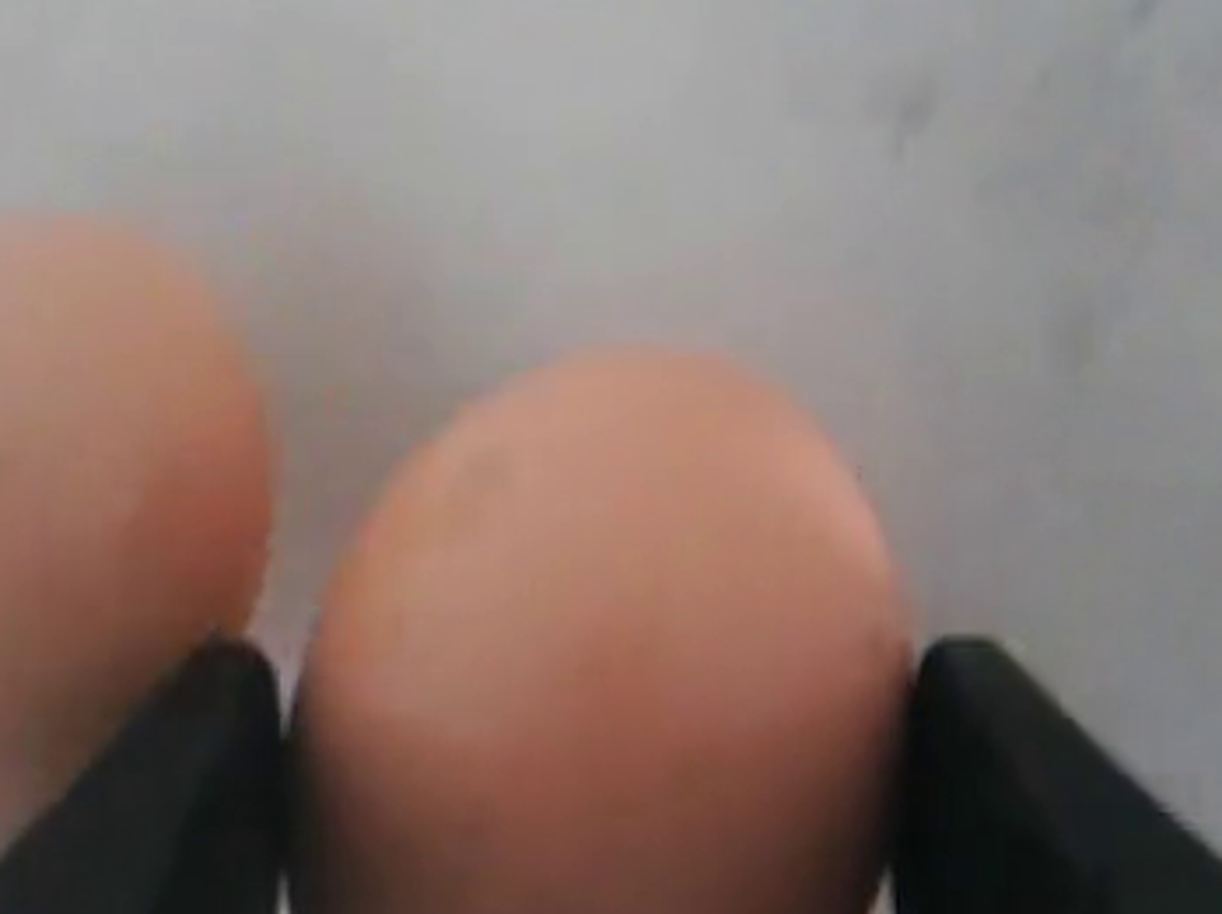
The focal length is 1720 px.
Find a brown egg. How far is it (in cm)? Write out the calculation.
Position in the image: (607, 670)
Edge pixels: (299, 715), (888, 801)
Apparent span = √((888 − 299)² + (801 − 715)²) = 595 px
True span ≈ 3.7 cm
Distance = focal length × true span ÷ apparent span = 1720 × 3.7 ÷ 595 = 10.7 cm
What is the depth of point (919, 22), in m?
0.129
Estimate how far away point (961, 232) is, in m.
0.131
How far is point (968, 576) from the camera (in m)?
0.134
